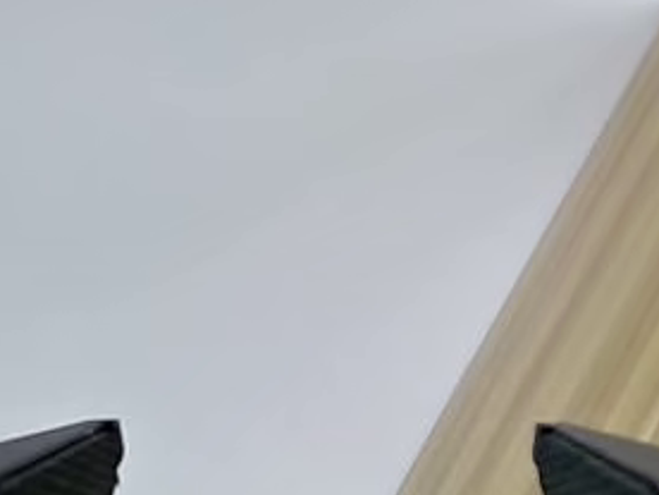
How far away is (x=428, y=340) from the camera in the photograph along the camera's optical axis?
0.680m

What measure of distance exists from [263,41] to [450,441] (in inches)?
16.20

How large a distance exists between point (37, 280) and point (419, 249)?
1.150 feet

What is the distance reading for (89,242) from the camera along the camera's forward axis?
0.652m

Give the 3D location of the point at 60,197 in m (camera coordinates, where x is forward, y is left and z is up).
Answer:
(0.658, 0.241, 0.043)

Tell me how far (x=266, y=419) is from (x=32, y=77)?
0.374m

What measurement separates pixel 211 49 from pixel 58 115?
15.4 centimetres

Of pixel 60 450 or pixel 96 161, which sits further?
pixel 96 161

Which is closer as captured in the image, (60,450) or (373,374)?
(60,450)

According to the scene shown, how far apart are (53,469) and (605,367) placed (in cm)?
42.8

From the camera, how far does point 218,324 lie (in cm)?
64.9

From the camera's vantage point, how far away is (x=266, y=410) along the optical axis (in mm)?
639

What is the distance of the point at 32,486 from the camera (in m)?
0.070

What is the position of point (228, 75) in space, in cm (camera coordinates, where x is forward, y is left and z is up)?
(70.7, 9.5, 15.8)

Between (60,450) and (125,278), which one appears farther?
(125,278)

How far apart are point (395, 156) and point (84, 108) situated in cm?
28.9

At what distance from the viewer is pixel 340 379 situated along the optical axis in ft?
2.158

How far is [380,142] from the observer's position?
71.5cm

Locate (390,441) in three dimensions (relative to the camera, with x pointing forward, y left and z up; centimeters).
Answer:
(65.5, -5.7, -18.0)

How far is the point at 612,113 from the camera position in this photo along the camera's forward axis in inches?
30.38

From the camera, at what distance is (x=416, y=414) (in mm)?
664
